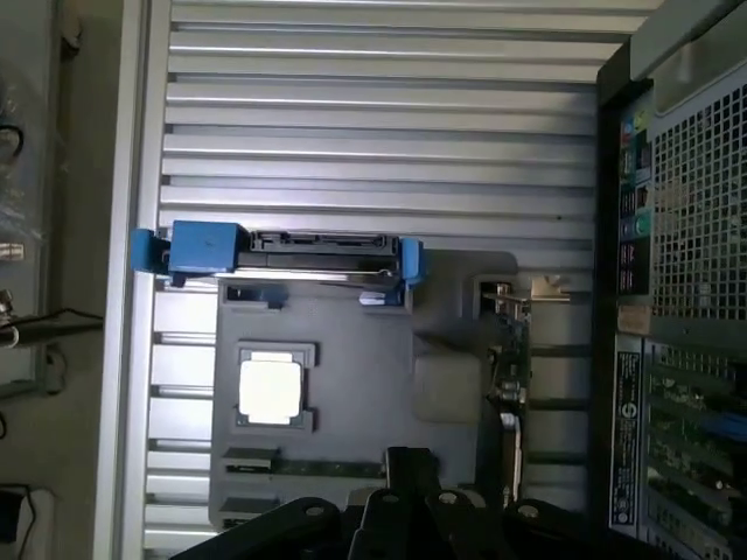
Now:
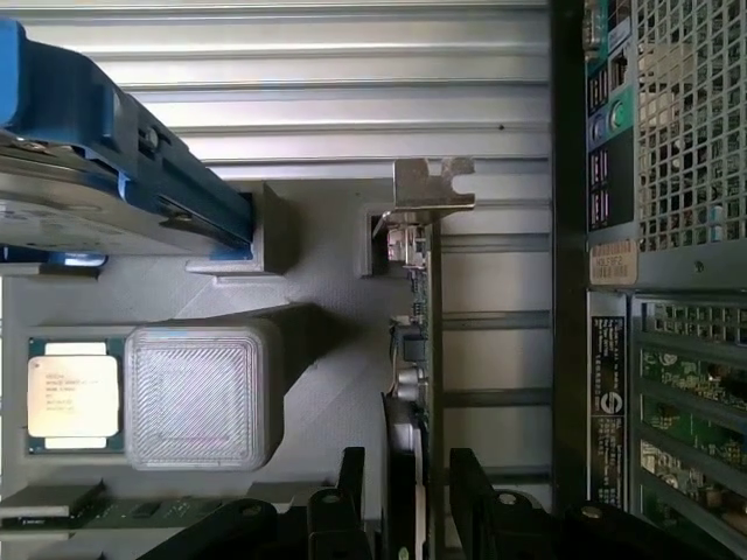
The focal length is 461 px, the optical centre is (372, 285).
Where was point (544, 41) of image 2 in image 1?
[590, 160]
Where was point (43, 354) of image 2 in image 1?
[250, 359]
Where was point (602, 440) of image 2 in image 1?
[622, 435]
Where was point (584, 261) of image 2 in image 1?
[614, 314]
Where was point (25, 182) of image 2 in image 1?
[367, 284]
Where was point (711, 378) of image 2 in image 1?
[697, 397]
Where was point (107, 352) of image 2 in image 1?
[293, 361]
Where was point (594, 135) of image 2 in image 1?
[624, 232]
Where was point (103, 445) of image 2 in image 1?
[287, 422]
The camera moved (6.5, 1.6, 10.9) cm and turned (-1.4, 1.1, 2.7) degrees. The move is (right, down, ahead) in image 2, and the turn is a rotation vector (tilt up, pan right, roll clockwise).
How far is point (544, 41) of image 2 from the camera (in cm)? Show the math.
Match in image 1: (590, 160)
Lens distortion: small
With the camera's turn undone = (590, 160) rotated by (1.4, -1.1, -2.7) degrees = (574, 139)
Parallax in y = 139 − 41 = 98 px
Pixels from centre = 139 − 285 = -146 px
Depth = (focal length × move down − pixels from centre × move ahead) ÷ parallax = (461 × 1.6 − (-146) × 10.9) ÷ 98 = (737.6 − (-1591.4)) ÷ 98 = 2329 ÷ 98 = 23.8 cm
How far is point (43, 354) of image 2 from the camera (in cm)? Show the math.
Match in image 1: (250, 359)
Lens distortion: small
With the camera's turn undone = (250, 359) rotated by (1.4, -1.1, -2.7) degrees = (244, 354)
Parallax in x = 244 − 43 = 201 px
Pixels from centre = 244 − 372 = -128 px
Depth = (focal length × move right − pixels from centre × move ahead) ÷ parallax = (461 × 6.5 − (-128) × 10.9) ÷ 201 = (2996.5 − (-1395.2)) ÷ 201 = 4391.7 ÷ 201 = 21.8 cm
